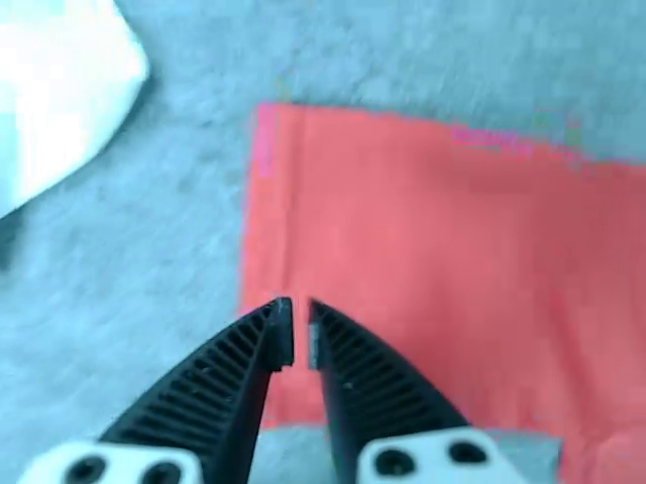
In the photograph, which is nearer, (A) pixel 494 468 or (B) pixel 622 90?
(A) pixel 494 468

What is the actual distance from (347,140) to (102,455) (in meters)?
0.162

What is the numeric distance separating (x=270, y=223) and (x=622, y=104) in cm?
16.7

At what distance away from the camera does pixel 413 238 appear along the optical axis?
0.715 feet

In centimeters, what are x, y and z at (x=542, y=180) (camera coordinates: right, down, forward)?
(10.7, -2.7, 21.4)

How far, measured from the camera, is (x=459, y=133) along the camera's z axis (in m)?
0.210

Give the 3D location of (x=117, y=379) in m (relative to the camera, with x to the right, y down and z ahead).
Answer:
(-0.097, 0.071, 0.231)

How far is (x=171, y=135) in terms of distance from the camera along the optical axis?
20.2cm

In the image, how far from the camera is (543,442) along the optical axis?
25.0cm

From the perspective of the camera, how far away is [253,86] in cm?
19.7

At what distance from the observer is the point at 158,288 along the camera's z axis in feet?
0.719

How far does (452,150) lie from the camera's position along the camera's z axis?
211 millimetres

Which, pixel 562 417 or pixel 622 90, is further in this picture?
pixel 562 417

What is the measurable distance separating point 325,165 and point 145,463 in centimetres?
15.5

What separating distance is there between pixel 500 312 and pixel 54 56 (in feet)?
0.767

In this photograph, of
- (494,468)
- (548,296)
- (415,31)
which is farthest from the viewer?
(548,296)

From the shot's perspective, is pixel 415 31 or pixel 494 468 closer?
pixel 494 468

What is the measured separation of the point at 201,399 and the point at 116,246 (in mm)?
142

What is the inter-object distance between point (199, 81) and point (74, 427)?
186 millimetres

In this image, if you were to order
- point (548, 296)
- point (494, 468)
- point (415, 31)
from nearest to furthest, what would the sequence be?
point (494, 468), point (415, 31), point (548, 296)

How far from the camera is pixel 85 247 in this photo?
0.700 feet

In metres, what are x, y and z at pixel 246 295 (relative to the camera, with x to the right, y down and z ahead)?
(-0.031, 0.028, 0.220)

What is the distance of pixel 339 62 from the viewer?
197mm
